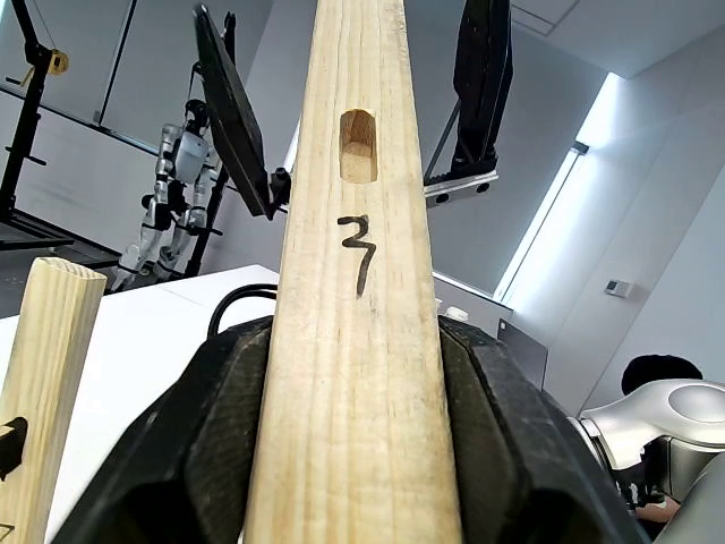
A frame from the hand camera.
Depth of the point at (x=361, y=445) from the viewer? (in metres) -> Its depth is about 0.066 metres.
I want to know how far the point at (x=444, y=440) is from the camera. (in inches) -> Depth: 2.7 inches.
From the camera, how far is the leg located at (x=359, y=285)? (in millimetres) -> Estimated at 81 millimetres.
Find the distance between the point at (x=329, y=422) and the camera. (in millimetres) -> Its depth is about 68 millimetres.
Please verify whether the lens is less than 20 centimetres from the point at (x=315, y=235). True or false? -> True
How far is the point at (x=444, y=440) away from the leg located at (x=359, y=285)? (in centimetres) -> I'd say 3.8 centimetres.
